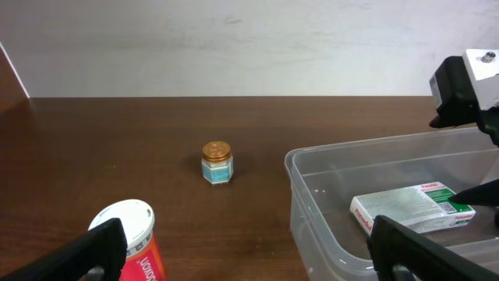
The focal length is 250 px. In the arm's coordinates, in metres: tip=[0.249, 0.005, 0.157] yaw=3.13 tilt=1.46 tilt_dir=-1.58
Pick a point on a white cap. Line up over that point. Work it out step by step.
White cap: pixel (132, 210)
Where the gripper would land: below the picture
Offset right in the picture ≈ -0.075 m
Offset up in the picture ≈ 0.051 m
Picture right, in the arm's axes = (cos(yaw), sin(yaw)) = (cos(3.13), sin(3.13)) = (-1.000, 0.012)
Picture up, in the arm's axes = (-sin(yaw), cos(yaw)) = (-0.012, -1.000)
Move = offset right × picture right + offset up × picture up = -0.075 × (-1.000, 0.012) + 0.051 × (-0.012, -1.000) = (0.074, -0.052) m
New position = tip + move = (0.249, 0.005) + (0.074, -0.052) = (0.323, -0.047) m
Distance to move = √(0.074² + (-0.052)²) = 0.090 m
Lined up already (within 0.02 m)? 0.090 ≥ 0.02, so no
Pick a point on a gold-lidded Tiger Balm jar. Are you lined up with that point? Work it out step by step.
Gold-lidded Tiger Balm jar: pixel (217, 161)
Where the gripper would land: below the picture
Offset right in the picture ≈ -0.042 m
Offset up in the picture ≈ 0.210 m
Picture right, in the arm's axes = (cos(yaw), sin(yaw)) = (cos(3.13), sin(3.13)) = (-1.000, 0.012)
Picture up, in the arm's axes = (-sin(yaw), cos(yaw)) = (-0.012, -1.000)
Move = offset right × picture right + offset up × picture up = -0.042 × (-1.000, 0.012) + 0.210 × (-0.012, -1.000) = (0.039, -0.211) m
New position = tip + move = (0.249, 0.005) + (0.039, -0.211) = (0.288, -0.206) m
Distance to move = √(0.039² + (-0.211)²) = 0.215 m
Lined up (within 0.02 m)? 0.215 ≥ 0.02, so no
